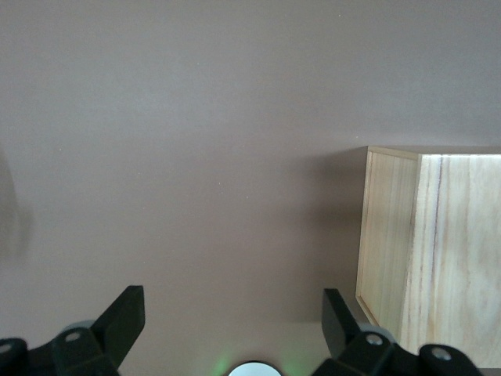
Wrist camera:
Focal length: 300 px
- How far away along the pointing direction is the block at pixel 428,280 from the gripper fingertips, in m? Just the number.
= 0.284
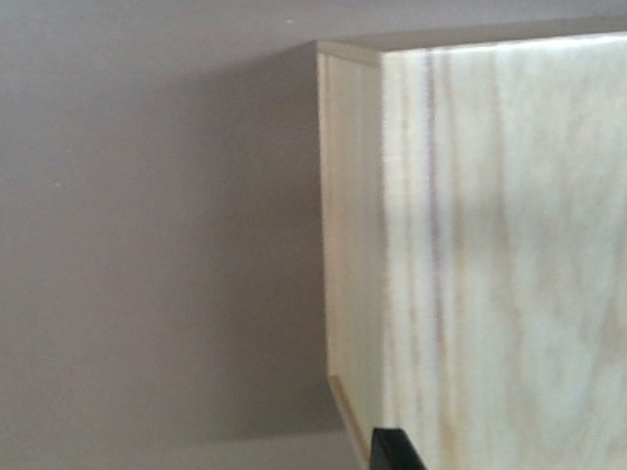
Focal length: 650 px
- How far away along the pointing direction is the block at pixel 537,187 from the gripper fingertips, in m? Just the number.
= 0.246
